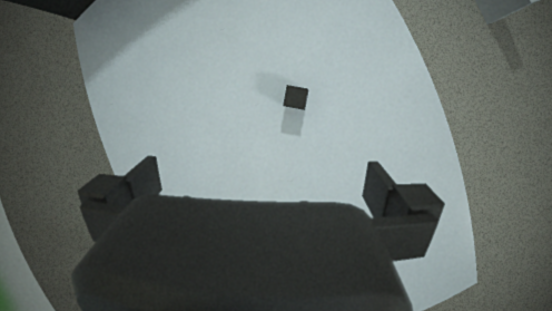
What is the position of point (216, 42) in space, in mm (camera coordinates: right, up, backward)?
(-111, 207, -428)

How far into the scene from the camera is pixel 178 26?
0.434 m

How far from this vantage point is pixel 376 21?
377mm

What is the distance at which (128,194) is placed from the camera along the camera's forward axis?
95mm

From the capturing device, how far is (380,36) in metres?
0.381

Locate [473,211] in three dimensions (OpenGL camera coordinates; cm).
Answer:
(123.1, -36.4, -122.7)

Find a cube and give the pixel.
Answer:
(295, 97)

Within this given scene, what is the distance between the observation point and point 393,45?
38.0cm

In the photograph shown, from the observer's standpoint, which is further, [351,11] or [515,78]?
[515,78]

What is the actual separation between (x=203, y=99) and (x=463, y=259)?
25.19 inches

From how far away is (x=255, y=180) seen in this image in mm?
459

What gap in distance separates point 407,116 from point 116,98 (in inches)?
23.56

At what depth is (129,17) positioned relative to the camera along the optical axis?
44.7 cm

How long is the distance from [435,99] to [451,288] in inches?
16.81

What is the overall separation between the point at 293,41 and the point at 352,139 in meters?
0.197

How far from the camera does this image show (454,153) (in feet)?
1.284

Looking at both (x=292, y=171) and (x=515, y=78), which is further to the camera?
(x=515, y=78)

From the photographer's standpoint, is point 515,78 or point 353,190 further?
point 515,78
